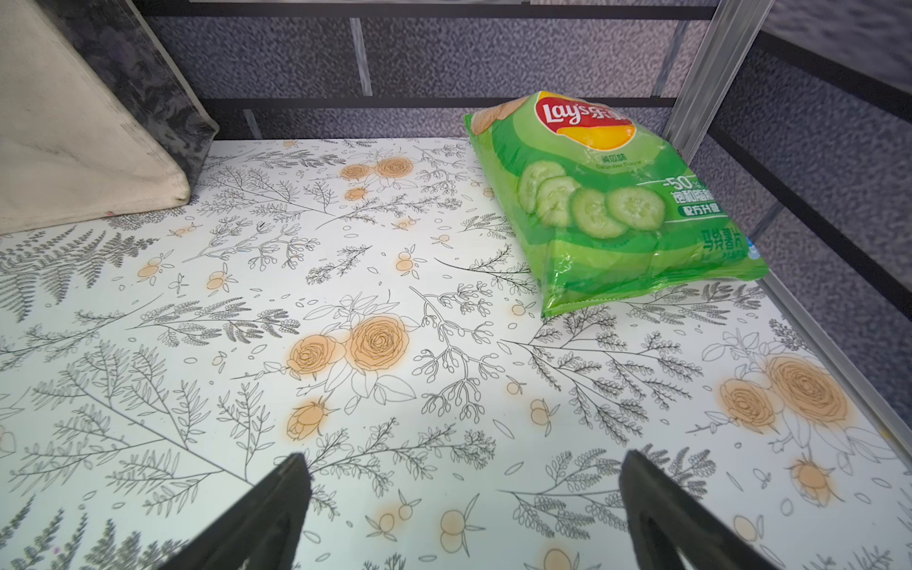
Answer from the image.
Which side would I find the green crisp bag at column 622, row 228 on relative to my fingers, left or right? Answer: Right.
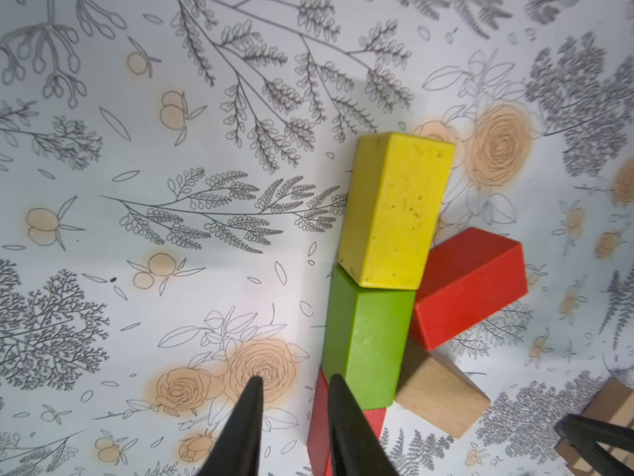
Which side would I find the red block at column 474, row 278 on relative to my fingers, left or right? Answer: Right.
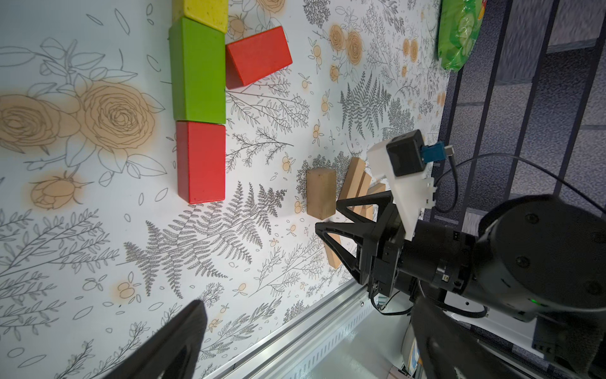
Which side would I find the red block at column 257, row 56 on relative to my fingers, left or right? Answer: Left.
